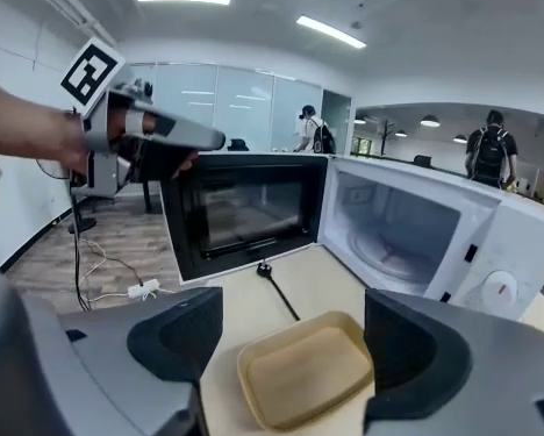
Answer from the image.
depth from camera for the point at (259, 237)
(Unit: feet)
=> Measured from the camera, the point at (259, 237) is 1.3 ft away.
How far away does the point at (230, 116) sit from the point where this was shot in feet?
=> The scene depth at the point at (230, 116) is 9.8 ft.
The point at (286, 98) and the point at (147, 238): distance in feet?
=> The distance of the point at (286, 98) from the point at (147, 238) is about 11.2 ft.
depth of the point at (257, 64)
(Unit: feet)
=> The point at (257, 64) lies at roughly 8.8 ft from the camera.
Is the point at (147, 238) set back farther from the camera than the point at (286, 98)? Return a boolean.
=> false
Let me know the depth of the point at (247, 44). (Unit: feet)
=> Measured from the camera, the point at (247, 44) is 8.1 ft away.
